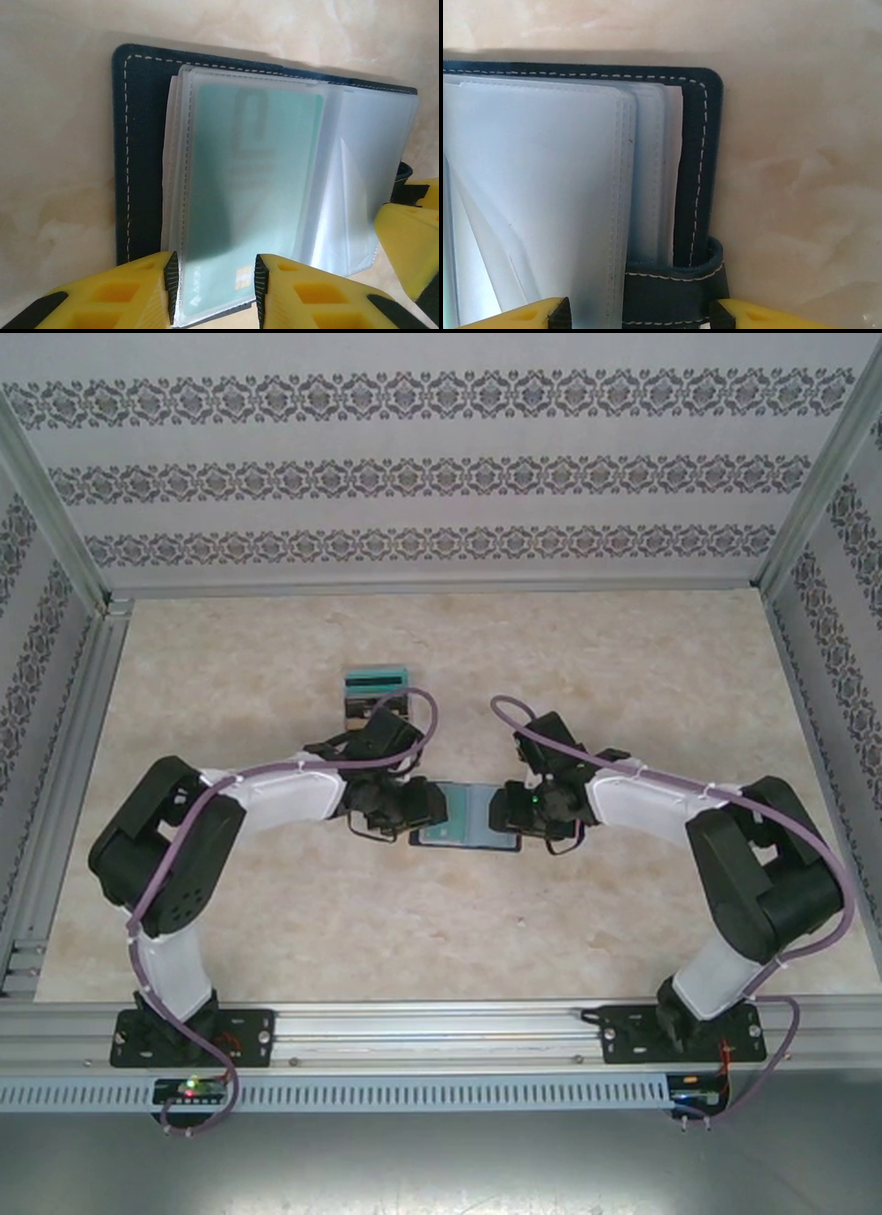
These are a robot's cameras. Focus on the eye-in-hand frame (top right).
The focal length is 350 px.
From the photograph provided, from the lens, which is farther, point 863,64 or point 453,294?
point 453,294

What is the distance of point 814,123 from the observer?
8.2 cm

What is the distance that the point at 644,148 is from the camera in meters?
0.08

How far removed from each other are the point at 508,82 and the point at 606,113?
3.0 cm

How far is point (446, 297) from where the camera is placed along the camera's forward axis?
113 mm

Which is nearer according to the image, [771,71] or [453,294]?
[771,71]

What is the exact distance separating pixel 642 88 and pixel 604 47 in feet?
0.06

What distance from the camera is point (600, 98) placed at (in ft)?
0.27

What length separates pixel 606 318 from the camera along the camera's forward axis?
0.299ft

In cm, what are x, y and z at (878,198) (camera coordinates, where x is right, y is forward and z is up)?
(4.8, 8.0, -0.8)

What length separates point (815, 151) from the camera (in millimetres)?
82

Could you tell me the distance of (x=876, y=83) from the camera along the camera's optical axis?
7.7cm

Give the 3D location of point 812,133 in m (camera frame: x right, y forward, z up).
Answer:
(0.034, 0.082, 0.007)

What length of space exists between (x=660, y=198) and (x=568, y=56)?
1.83 inches

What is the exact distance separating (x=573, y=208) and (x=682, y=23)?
53mm

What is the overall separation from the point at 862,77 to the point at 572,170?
68 mm

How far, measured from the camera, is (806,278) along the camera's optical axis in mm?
87

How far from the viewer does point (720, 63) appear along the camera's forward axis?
0.09 meters

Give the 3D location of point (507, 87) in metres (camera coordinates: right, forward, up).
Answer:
(-0.041, 0.090, 0.020)
